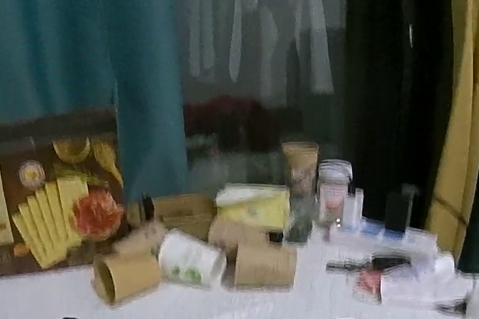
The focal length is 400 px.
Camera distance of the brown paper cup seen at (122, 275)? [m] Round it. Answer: 0.53
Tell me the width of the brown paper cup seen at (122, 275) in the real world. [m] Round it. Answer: 0.06
